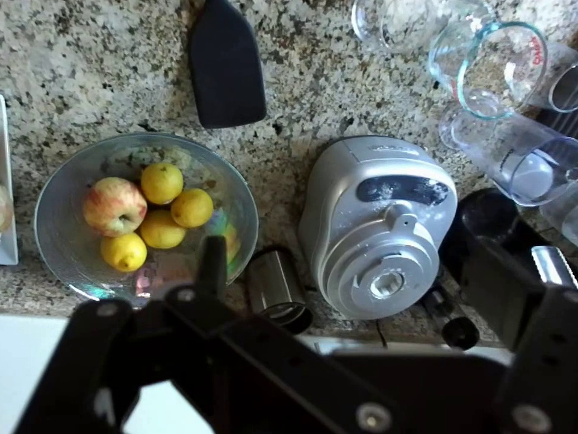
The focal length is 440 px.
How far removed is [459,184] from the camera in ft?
2.59

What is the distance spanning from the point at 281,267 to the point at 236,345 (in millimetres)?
652

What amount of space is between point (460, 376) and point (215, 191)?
0.58 metres

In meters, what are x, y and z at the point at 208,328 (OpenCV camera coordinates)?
(-0.018, 0.025, 0.099)

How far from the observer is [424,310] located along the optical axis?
0.89 meters

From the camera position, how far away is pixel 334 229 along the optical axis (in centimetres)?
61.6

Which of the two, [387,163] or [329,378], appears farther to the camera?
[387,163]

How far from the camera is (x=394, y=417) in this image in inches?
2.77

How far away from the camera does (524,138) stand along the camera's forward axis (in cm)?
58.1

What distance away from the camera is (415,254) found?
62.1 centimetres

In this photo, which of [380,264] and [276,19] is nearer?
[276,19]

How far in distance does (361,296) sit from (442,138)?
0.29 meters

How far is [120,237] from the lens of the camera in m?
0.62

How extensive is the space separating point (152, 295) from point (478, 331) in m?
0.58

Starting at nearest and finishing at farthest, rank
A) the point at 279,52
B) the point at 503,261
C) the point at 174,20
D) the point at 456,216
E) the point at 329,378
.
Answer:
the point at 329,378 < the point at 503,261 < the point at 174,20 < the point at 279,52 < the point at 456,216

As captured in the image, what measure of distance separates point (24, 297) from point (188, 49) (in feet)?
1.39

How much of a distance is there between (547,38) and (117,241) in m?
0.69

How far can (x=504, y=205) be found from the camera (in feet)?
2.64

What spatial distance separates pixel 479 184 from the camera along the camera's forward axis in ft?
2.61

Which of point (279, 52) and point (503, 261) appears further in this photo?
point (279, 52)

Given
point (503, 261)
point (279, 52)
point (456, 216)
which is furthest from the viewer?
point (456, 216)

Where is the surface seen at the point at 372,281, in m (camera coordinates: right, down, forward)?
(0.116, 0.090, 0.627)

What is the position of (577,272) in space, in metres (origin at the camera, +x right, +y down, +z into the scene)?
(0.408, 0.078, 0.650)
